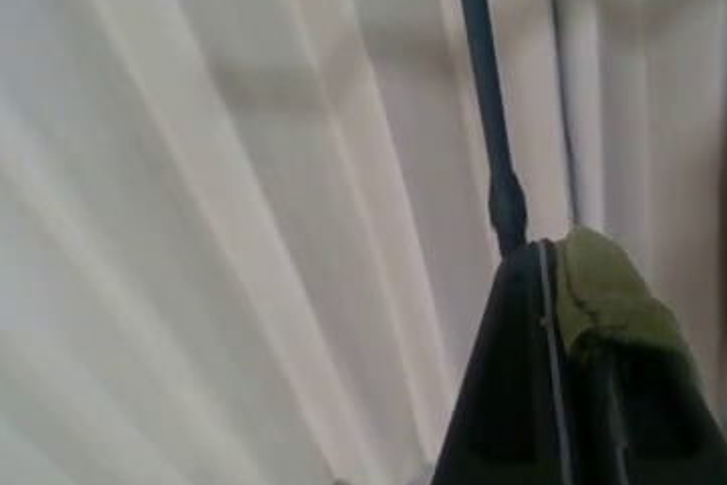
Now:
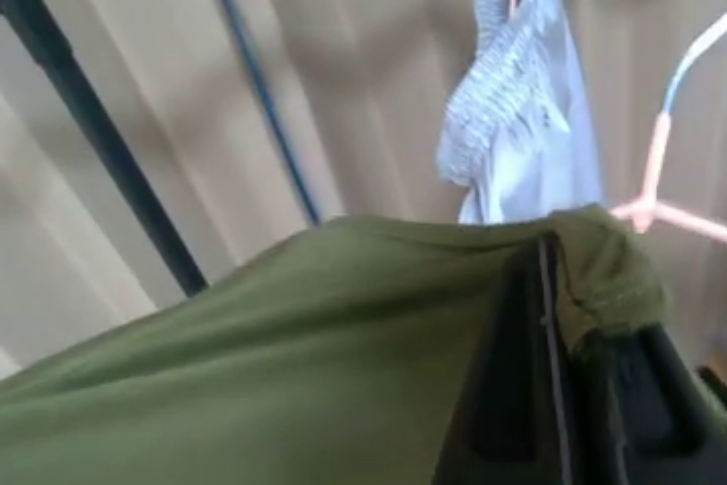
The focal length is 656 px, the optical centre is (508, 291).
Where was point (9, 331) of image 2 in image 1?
[288, 224]
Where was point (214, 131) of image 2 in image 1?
[504, 57]
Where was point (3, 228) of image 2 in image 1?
[307, 126]
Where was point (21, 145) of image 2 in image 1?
[346, 47]
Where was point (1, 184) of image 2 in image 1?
[318, 83]
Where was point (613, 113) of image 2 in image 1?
out of view
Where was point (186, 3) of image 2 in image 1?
out of view
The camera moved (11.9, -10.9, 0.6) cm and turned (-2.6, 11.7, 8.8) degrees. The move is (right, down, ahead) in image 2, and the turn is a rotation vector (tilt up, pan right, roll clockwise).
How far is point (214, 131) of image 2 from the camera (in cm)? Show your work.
In image 1: (504, 57)
Lens distortion: small
Without the rotation = (504, 57) rotated by (2.6, -11.7, -8.8) degrees = (327, 30)
Parallax in x = 327 - 214 = 113 px
Pixels from centre = 327 - 508 = -181 px
Depth = (focal length * move right - pixels from centre * move ahead) / parallax = (656 * 11.9 - (-181) * 0.6) / 113 = (7806.4 - (-108.6)) / 113 = 7915 / 113 = 70.0 cm
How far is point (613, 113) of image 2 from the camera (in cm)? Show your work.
In image 1: out of view, so can't triangulate
Depth by eye ~ 91.7 cm
